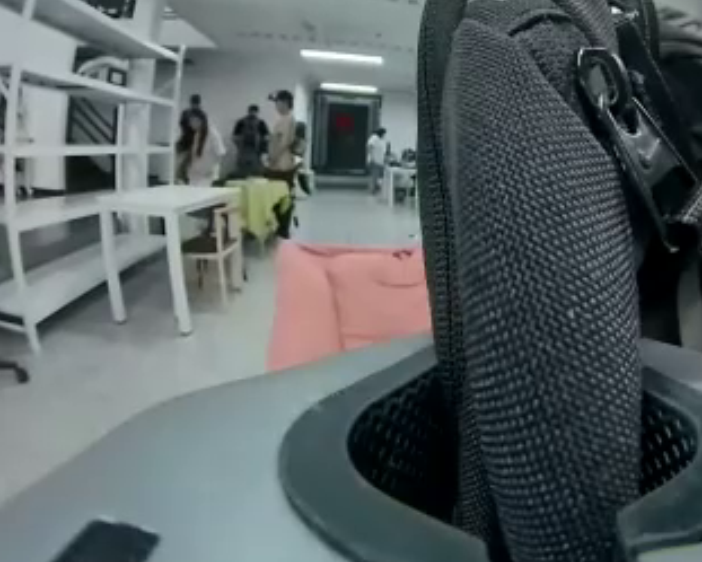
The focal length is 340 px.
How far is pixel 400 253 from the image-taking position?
37.76 inches

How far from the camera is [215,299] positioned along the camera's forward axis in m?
2.834

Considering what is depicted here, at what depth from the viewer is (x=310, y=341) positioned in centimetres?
81.9

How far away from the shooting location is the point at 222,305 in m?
2.735

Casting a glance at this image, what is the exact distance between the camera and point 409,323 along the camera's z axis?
888 millimetres

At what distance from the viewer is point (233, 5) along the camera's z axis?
387.1cm

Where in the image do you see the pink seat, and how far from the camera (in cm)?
[353,294], 92.5 cm

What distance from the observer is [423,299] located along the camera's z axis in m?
0.906

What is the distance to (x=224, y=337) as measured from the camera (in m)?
2.340
